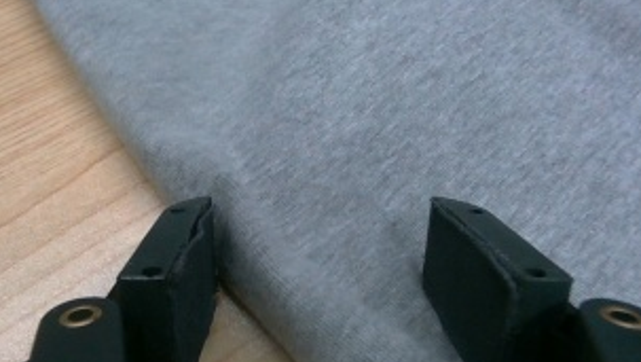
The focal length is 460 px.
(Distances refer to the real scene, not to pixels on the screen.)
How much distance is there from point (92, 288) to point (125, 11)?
0.09 meters

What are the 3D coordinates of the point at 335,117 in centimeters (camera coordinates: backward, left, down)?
(-11.5, -0.3, -1.5)

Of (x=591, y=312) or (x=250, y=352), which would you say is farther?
(x=250, y=352)

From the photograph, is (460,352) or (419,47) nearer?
(460,352)

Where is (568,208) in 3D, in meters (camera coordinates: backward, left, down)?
(-0.105, -0.053, 0.006)

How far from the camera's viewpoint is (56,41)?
135 mm

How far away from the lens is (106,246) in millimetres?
108

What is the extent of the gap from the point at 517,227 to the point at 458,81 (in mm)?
46

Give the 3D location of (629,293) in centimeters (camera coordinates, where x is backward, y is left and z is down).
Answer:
(-9.5, -6.0, 2.2)

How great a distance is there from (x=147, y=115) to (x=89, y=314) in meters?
0.06

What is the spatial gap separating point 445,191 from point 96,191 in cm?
8.7

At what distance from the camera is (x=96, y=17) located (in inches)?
5.30

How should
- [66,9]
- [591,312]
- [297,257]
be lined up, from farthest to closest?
[66,9] > [297,257] > [591,312]

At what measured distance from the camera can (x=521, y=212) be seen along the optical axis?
0.10 metres

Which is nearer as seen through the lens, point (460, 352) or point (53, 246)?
point (460, 352)

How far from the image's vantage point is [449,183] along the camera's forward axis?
106mm

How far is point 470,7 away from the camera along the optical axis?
15.1 cm

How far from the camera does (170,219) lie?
0.08m

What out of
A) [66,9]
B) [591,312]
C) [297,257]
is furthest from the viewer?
[66,9]

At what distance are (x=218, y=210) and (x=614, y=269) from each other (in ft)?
0.27

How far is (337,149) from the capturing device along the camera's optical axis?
0.11 m

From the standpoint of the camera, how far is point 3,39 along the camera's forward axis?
138 millimetres
